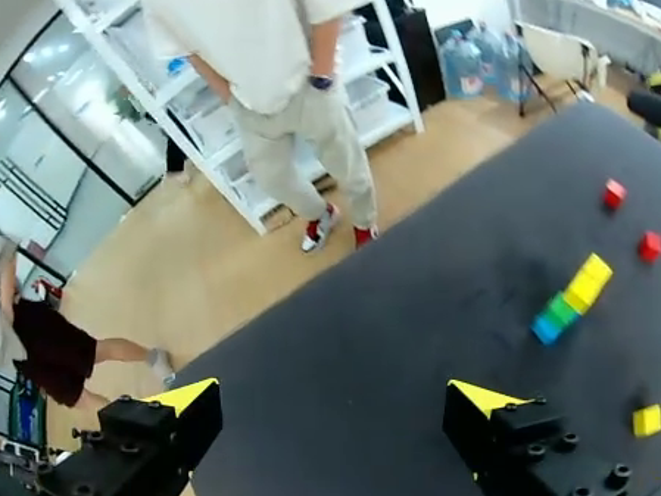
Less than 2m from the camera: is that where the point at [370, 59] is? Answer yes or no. Yes.
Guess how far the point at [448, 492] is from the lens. 0.26m.
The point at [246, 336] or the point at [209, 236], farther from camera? The point at [209, 236].
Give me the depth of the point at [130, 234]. 2.49m.
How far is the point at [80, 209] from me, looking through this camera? 2.48m.
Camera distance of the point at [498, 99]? 1.68m.
